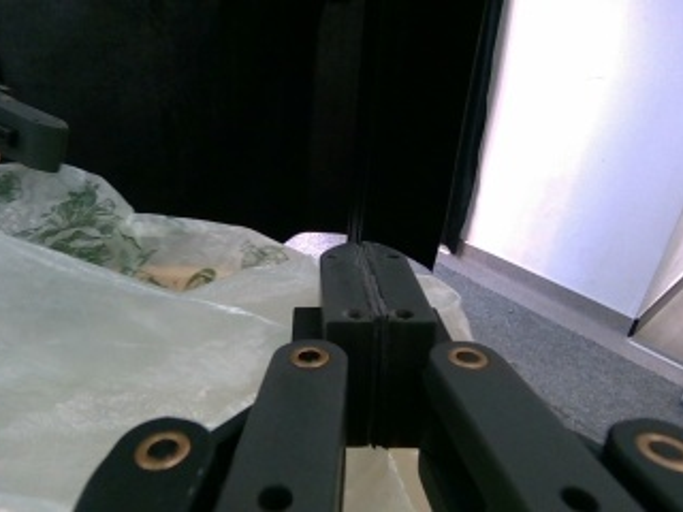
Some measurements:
1. Give me the direct distance from the spot at (500,250) to the spot at (272,395).
[a] 2.00 meters [b] 1.16 meters
[a] 2.00 meters
2. Which one is closer up, the spot at (272,395) or the spot at (500,250)?
[a] the spot at (500,250) [b] the spot at (272,395)
[b] the spot at (272,395)
3. From this vantage point, how far off is the spot at (577,199)?
[a] 1.65 meters [b] 1.03 meters [c] 2.64 meters
[a] 1.65 meters
4. Estimate the real-world distance between the spot at (605,26) and the spot at (645,412).
[a] 0.71 meters [b] 0.28 meters [c] 0.45 meters [d] 1.14 meters
[d] 1.14 meters
5. Please determine whether the spot at (605,26) is closer to the camera than the spot at (16,86).
[a] No [b] Yes
[a] No
